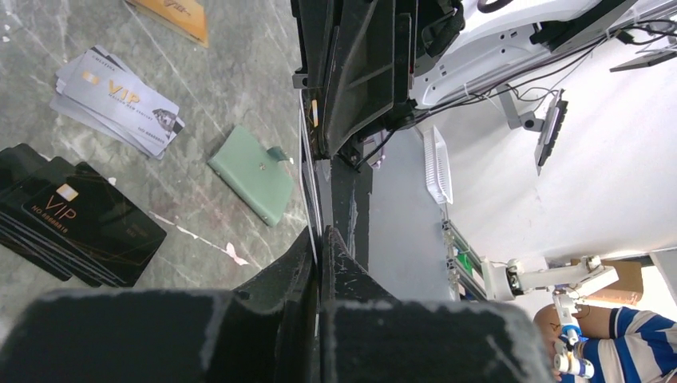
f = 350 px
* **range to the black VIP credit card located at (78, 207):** 248mm
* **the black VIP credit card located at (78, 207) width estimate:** 52mm
